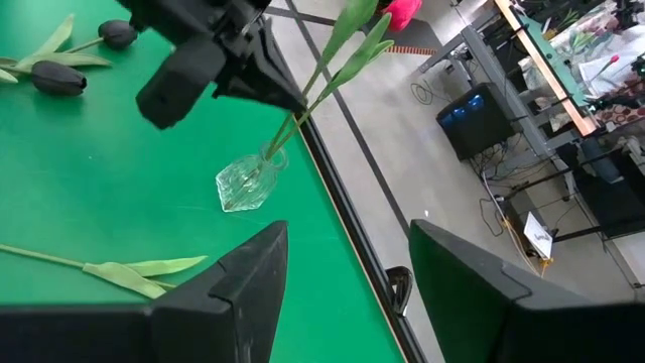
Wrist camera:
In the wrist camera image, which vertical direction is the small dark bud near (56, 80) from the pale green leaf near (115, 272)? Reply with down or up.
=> up
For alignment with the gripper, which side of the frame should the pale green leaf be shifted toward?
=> right
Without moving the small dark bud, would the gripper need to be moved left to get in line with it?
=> yes
